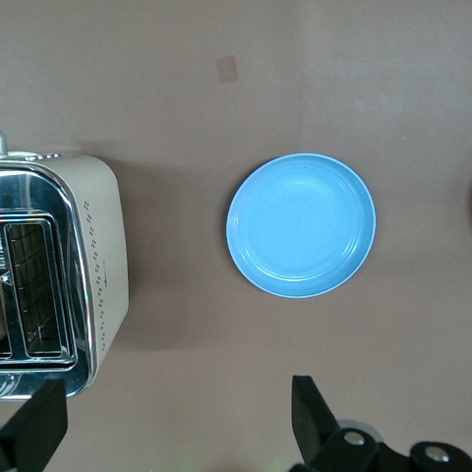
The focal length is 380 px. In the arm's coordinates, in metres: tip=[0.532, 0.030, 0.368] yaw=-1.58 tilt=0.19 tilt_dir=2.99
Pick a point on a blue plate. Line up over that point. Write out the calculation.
Blue plate: at (302, 213)
Where the gripper would land: (205, 209)
Gap right in the image ≈ 0.132 m
Gap up in the image ≈ -0.006 m
Image right, in the arm's axes = (cos(yaw), sin(yaw)) = (cos(-1.58), sin(-1.58)) = (-0.009, -1.000)
Image up, in the arm's axes = (-sin(yaw), cos(yaw)) = (1.000, -0.009)
Move = gap right * image right + gap up * image up = 0.132 * (-0.009, -1.000) + (-0.006) * (1.000, -0.009) = (-0.007, -0.132) m
New position = tip + move = (0.532, 0.030) + (-0.007, -0.132) = (0.525, -0.102) m
Distance to move = sqrt((-0.007)^2 + (-0.132)^2) = 0.132 m
Already lined up (within 0.02 m)? 0.132 >= 0.02, so no
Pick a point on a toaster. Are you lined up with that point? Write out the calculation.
Toaster: at (46, 210)
Where the gripper would land: (205, 209)
Gap right in the image ≈ -0.138 m
Gap up in the image ≈ 0.038 m
Image right, in the arm's axes = (cos(yaw), sin(yaw)) = (cos(-1.58), sin(-1.58)) = (-0.009, -1.000)
Image up, in the arm's axes = (-sin(yaw), cos(yaw)) = (1.000, -0.009)
Move = gap right * image right + gap up * image up = -0.138 * (-0.009, -1.000) + 0.038 * (1.000, -0.009) = (0.039, 0.138) m
New position = tip + move = (0.532, 0.030) + (0.039, 0.138) = (0.571, 0.168) m
Distance to move = sqrt(0.039^2 + 0.138^2) = 0.143 m
Lined up (within 0.02 m)? 0.143 >= 0.02, so no
